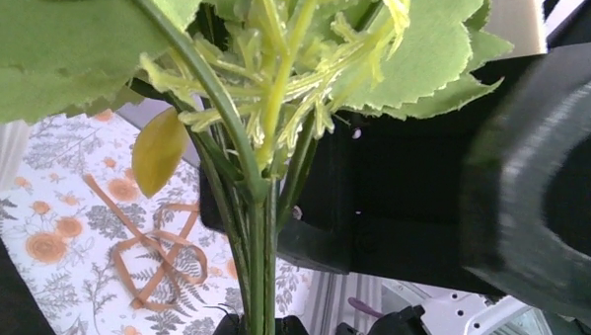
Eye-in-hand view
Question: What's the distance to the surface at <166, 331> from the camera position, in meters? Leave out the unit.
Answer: 0.447

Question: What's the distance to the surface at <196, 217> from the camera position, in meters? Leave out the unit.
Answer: 0.615

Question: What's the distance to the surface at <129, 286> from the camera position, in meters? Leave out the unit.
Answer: 0.459

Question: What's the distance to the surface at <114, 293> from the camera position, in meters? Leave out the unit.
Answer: 0.443

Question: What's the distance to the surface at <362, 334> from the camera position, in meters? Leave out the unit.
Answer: 0.620

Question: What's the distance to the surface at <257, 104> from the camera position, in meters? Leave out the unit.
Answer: 0.078

